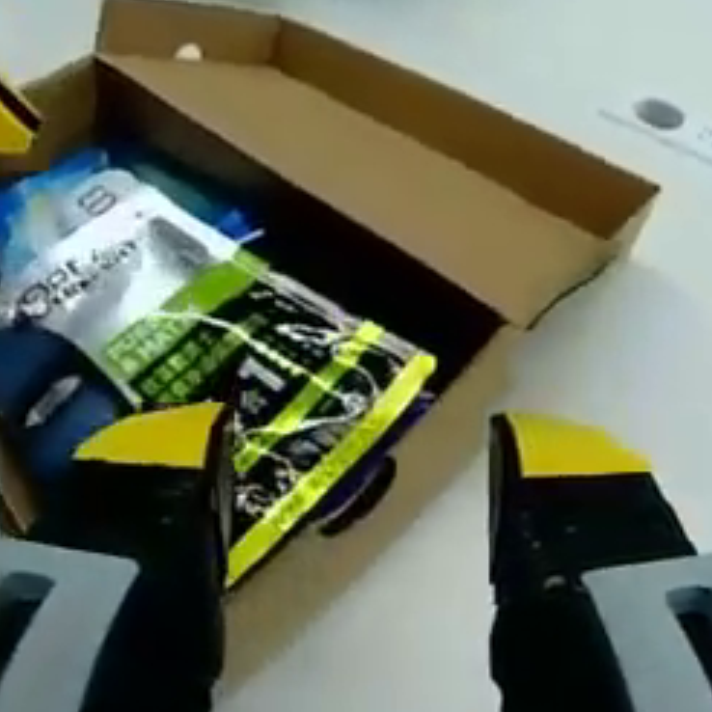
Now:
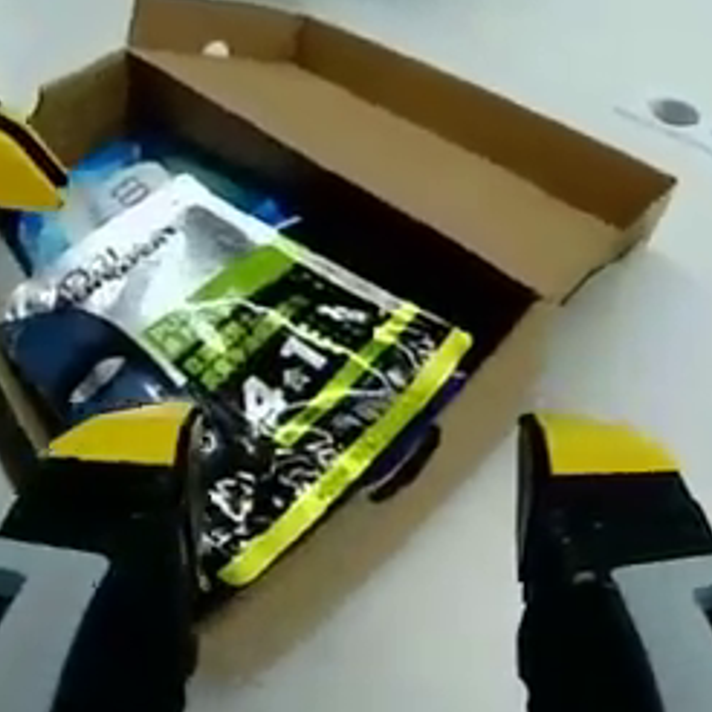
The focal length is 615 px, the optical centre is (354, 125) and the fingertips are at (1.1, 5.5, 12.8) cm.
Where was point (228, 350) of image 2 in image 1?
[185, 370]
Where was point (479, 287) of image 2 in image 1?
[445, 307]
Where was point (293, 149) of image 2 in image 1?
[258, 160]
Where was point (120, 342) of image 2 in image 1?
[77, 361]
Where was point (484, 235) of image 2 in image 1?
[451, 254]
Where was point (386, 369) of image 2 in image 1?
[346, 392]
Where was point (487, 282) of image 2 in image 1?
[453, 302]
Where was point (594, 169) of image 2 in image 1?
[575, 176]
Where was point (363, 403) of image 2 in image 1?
[321, 429]
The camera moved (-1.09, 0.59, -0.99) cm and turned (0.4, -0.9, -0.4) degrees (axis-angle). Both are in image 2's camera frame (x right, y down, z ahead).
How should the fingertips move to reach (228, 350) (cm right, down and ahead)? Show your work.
In image 1: (185, 370)
Lens distortion: too large to triangulate
Depth ~ 20.0 cm
Right of the camera ~ -4.4 cm
Down from the camera ~ 7.8 cm
Offset = (right, down, depth) - fingertips = (-4.4, 7.8, 20.0) - (1.1, 5.5, 12.8) = (-5.5, 2.3, 7.2) cm
Is that point where the fingertips would close? no
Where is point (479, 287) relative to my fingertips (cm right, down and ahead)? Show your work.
In image 1: (445, 307)
Lens distortion: small
With the camera's turn undone = (445, 307) rotated by (-0.4, 0.9, 0.4) degrees = (454, 313)
Disparity in y = 313 - 287 = 26 px
Pixels from centre = 313 - 125 = 188 px
Depth = (focal length * move down - pixels from centre * move ahead) / disparity = (615 * 0.59 - 188 * (-0.99)) / 26 = (362.85 - (-186.12)) / 26 = 548.97 / 26 = 21.1 cm
Right of the camera ~ 4.4 cm
Down from the camera ~ 5.8 cm
Offset = (right, down, depth) - fingertips = (4.4, 5.8, 21.1) - (1.1, 5.5, 12.8) = (3.3, 0.3, 8.3) cm
Is that point where the fingertips would close? no
